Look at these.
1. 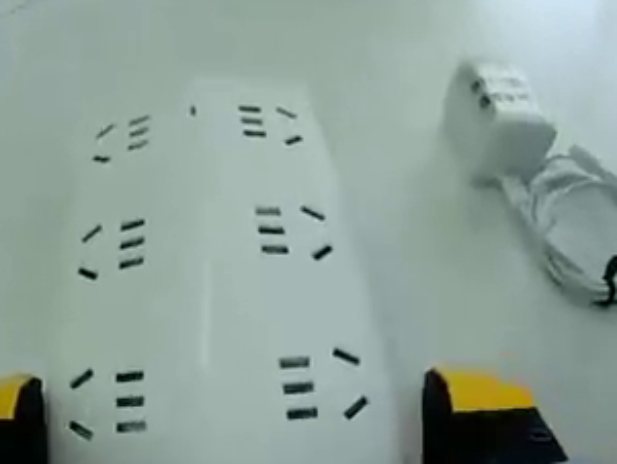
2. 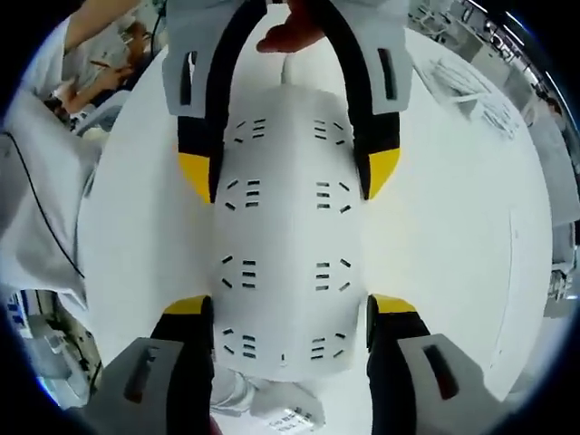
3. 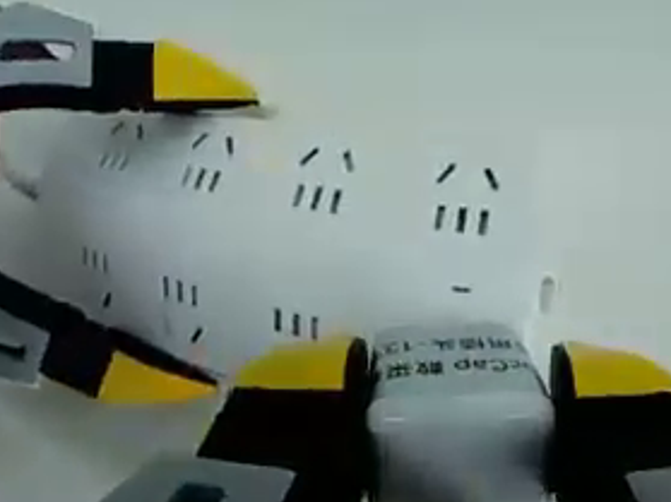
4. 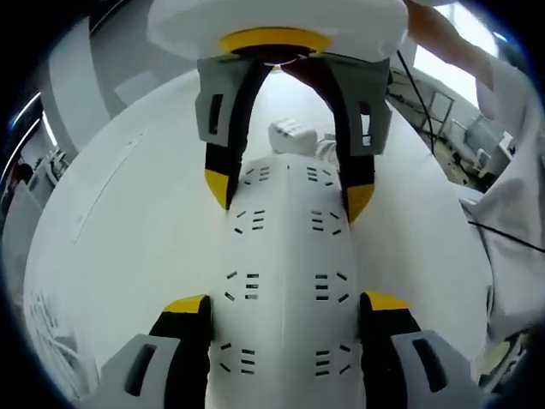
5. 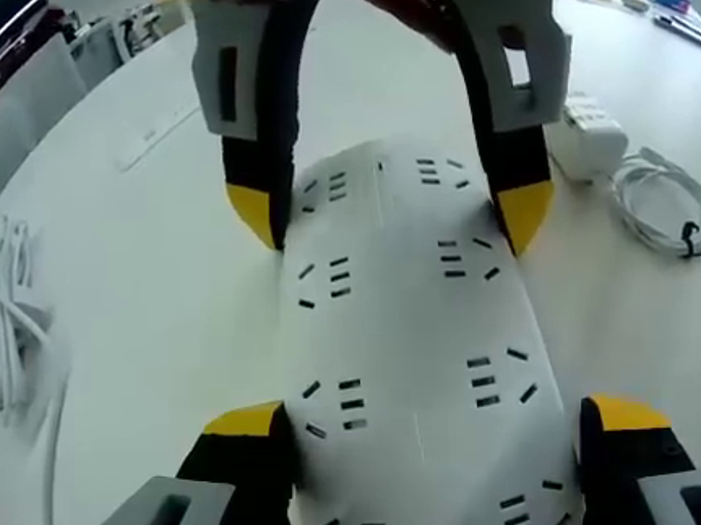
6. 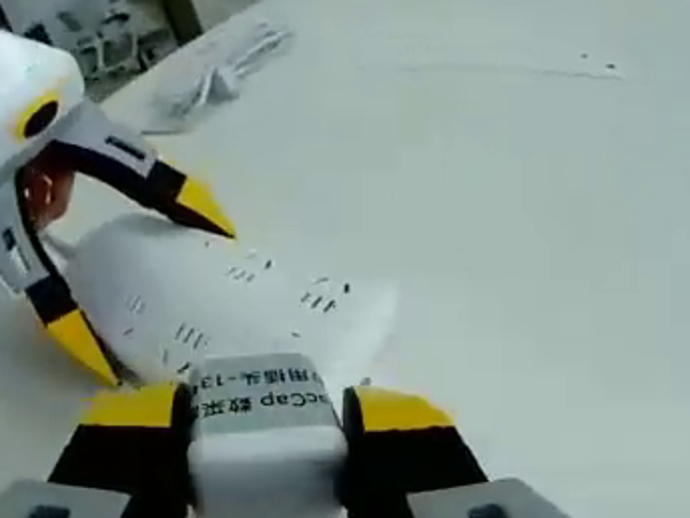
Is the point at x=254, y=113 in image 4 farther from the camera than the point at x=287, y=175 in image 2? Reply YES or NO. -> YES
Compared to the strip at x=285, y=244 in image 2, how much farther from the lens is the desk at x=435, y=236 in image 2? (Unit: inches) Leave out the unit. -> 1.2
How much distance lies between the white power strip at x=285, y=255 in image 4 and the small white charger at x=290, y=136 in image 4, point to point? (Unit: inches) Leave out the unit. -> 5.0
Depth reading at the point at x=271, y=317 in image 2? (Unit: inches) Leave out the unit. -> 3.6
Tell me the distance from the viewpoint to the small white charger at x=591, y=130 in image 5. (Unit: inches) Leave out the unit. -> 5.3
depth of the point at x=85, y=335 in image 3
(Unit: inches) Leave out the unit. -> 6.4
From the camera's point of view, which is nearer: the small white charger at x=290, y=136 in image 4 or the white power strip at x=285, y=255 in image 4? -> white power strip
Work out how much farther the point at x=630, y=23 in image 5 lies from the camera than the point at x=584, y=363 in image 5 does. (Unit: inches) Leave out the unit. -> 8.3
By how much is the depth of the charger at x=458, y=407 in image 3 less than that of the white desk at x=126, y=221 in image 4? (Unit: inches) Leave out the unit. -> 3.1
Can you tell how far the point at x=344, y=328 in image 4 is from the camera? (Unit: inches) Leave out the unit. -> 2.9
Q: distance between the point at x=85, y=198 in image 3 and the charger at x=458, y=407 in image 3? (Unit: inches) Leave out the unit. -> 7.1
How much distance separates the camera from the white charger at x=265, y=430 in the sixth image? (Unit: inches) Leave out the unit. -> 3.4
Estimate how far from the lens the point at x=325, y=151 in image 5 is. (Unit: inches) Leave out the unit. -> 8.3
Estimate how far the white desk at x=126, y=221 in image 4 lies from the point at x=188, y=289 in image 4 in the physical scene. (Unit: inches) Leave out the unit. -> 5.0
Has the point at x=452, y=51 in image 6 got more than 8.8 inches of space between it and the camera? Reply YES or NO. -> YES
